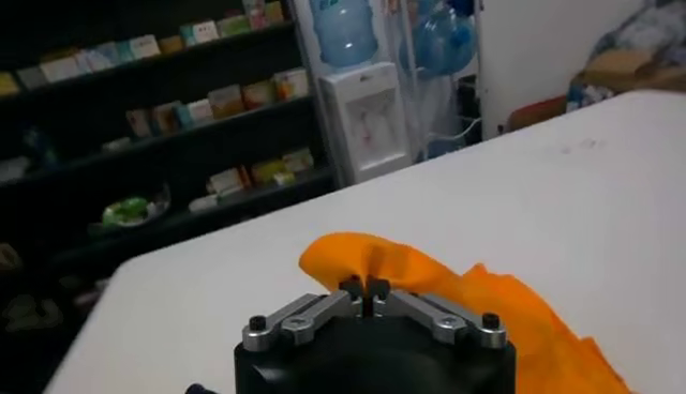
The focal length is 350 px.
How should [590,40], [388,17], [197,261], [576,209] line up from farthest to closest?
[590,40]
[388,17]
[197,261]
[576,209]

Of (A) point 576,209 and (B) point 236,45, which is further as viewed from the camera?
(B) point 236,45

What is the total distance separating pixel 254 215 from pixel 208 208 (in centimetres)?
22.4

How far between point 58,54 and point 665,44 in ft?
9.912

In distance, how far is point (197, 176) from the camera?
1.816 metres

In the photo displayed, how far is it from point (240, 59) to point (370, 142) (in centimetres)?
74.7

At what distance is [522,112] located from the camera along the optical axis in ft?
7.111

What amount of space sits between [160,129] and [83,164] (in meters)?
0.349

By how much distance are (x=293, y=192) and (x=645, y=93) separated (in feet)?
4.486

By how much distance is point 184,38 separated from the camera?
148.5cm

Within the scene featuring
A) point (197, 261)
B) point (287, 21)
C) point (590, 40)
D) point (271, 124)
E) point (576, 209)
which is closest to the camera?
point (576, 209)

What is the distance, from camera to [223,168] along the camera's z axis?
6.015 ft

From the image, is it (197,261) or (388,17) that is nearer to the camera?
(197,261)

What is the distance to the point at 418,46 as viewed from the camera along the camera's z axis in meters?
1.576

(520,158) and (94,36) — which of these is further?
(94,36)

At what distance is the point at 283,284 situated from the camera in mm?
506

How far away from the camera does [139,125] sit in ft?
5.405

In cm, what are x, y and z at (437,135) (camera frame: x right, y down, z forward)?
(55.1, -39.0, 211.9)

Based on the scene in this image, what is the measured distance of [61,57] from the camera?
4.487 feet

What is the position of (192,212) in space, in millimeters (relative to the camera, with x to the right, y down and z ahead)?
(-731, 58, 1667)

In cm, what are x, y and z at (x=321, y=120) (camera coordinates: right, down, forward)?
(-12.8, -40.1, 177.4)

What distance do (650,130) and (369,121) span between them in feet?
3.580

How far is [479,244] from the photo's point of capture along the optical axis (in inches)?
18.82
